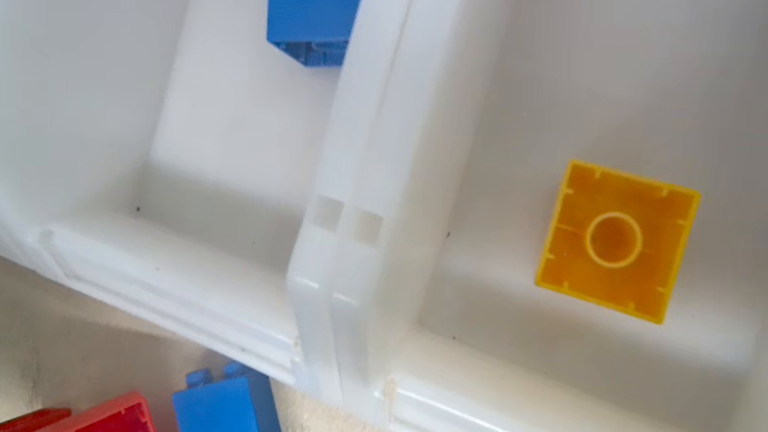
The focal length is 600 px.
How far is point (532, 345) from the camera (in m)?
0.194
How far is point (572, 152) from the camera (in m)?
0.189
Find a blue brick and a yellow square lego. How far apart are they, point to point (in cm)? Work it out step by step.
Blue brick: pixel (227, 413), depth: about 21.1 cm
Yellow square lego: pixel (621, 226), depth: about 15.0 cm
Offset across the image: about 13.0 cm
Depth offset = 21.1 - 15.0 = 6.1 cm
Straight-line distance = sqrt(offset across the image^2 + depth offset^2) = sqrt(13.0^2 + 6.1^2) = 14.4 cm
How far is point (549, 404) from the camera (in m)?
0.169
